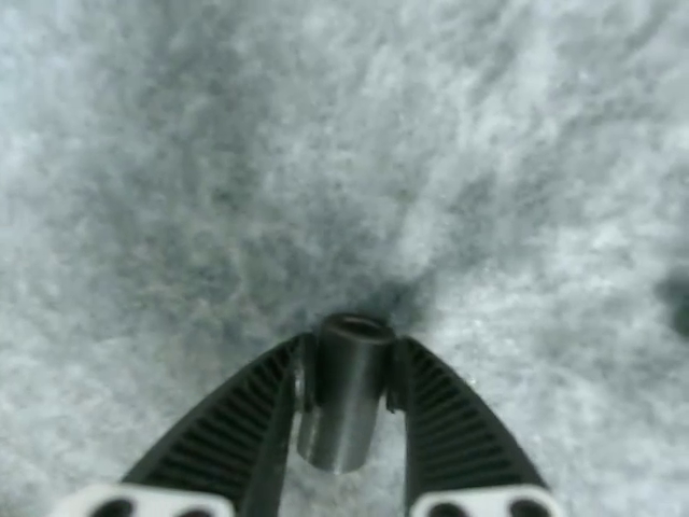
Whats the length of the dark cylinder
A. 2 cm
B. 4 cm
B. 4 cm
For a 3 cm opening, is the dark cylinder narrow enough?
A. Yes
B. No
A. Yes
